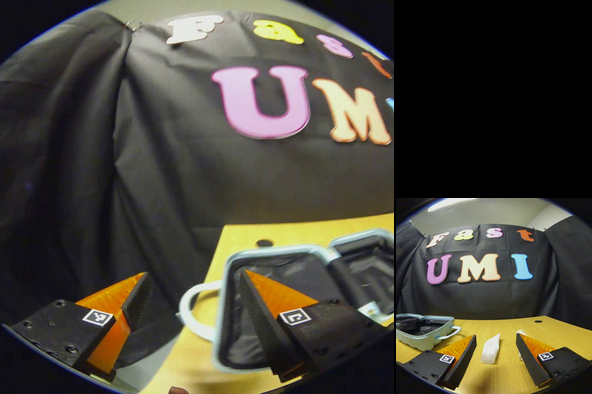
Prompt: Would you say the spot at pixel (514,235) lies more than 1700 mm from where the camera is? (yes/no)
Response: no

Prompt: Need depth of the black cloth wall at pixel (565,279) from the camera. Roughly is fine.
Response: 727 mm

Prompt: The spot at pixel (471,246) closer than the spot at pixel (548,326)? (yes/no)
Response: no

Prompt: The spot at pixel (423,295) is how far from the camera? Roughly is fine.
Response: 691 mm

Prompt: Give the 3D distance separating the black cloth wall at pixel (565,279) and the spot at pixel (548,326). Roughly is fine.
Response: 713 mm

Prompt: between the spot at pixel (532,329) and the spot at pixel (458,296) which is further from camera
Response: the spot at pixel (458,296)

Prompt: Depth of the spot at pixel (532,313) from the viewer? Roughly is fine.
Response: 770 mm

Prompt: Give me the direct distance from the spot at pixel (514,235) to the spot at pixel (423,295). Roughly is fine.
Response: 1385 mm

